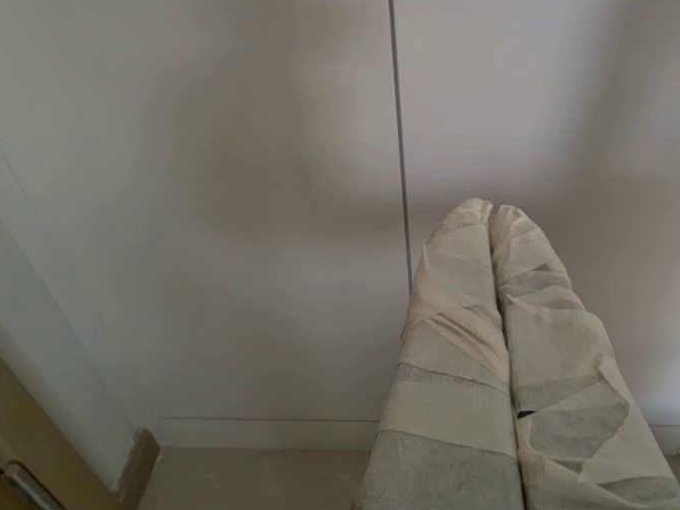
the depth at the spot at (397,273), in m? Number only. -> 0.811
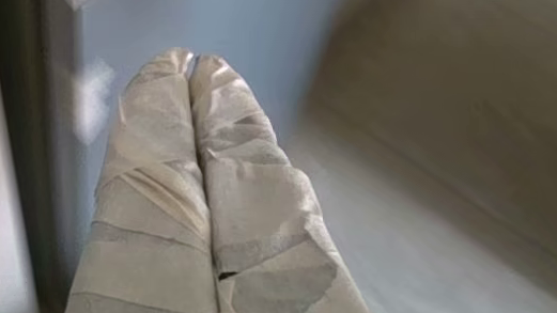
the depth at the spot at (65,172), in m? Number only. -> 0.712
